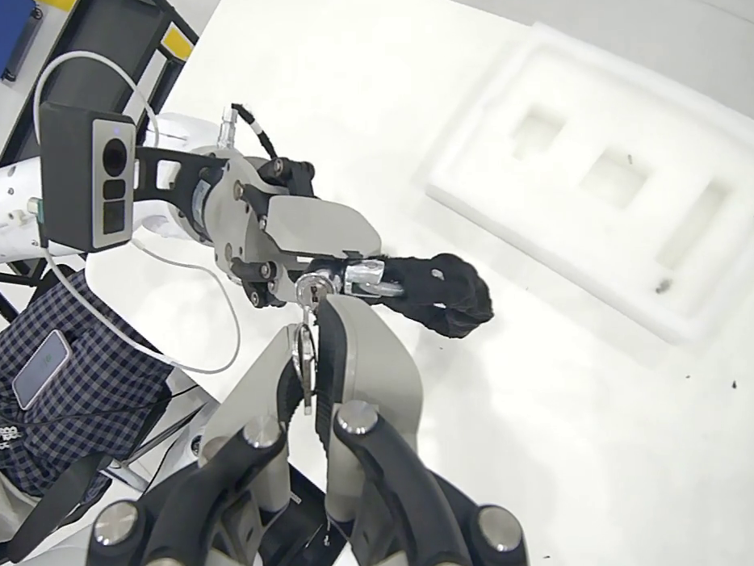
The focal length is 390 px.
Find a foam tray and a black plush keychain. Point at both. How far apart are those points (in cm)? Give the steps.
Foam tray: pixel (461, 193), depth: about 41.5 cm
Black plush keychain: pixel (446, 295), depth: about 19.3 cm
Difference across the image: about 15.7 cm
Depth difference = 41.5 - 19.3 = 22.2 cm
Total distance = sqrt(difference across the image^2 + depth difference^2) = sqrt(15.7^2 + 22.2^2) = 27.2 cm
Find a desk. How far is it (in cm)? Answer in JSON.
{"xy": [624, 496], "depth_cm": 38.4}
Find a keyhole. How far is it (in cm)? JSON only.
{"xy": [309, 287], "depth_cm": 19.5}
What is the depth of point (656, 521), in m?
0.373
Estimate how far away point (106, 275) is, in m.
0.636
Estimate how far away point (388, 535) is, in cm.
7.4
